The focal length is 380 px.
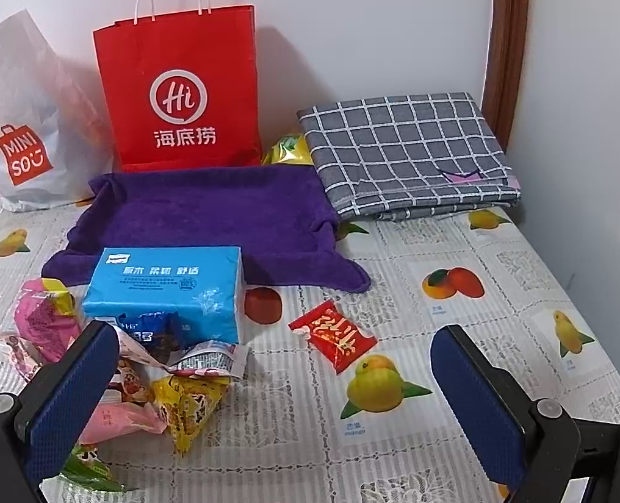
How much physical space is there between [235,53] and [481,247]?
42.7cm

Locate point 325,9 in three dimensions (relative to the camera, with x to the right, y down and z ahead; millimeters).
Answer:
(34, -402, 534)

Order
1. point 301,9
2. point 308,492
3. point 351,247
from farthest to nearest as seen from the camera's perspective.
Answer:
point 301,9, point 351,247, point 308,492

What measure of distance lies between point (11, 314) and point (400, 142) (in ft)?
2.045

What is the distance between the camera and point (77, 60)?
0.506 meters

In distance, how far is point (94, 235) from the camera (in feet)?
1.466

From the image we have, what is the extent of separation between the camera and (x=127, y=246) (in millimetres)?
455

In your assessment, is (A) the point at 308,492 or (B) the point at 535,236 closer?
(A) the point at 308,492

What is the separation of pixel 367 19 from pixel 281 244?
0.421 metres

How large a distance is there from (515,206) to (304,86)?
481 millimetres

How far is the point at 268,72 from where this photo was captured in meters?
0.591

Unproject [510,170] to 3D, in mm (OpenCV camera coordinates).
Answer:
(353, -133, 580)

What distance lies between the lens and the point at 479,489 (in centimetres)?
24.4

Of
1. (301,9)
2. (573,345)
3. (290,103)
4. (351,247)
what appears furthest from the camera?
(290,103)

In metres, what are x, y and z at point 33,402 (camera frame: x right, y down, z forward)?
(-0.059, 0.035, 0.061)

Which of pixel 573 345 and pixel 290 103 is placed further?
pixel 290 103

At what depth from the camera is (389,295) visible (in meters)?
0.415

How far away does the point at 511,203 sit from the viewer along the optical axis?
1.883 ft

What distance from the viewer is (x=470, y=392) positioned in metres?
0.087

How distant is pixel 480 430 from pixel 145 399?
0.302 metres

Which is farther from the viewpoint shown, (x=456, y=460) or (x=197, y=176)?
(x=197, y=176)

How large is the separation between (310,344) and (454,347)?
0.905ft

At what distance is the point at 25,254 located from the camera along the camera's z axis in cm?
43.1
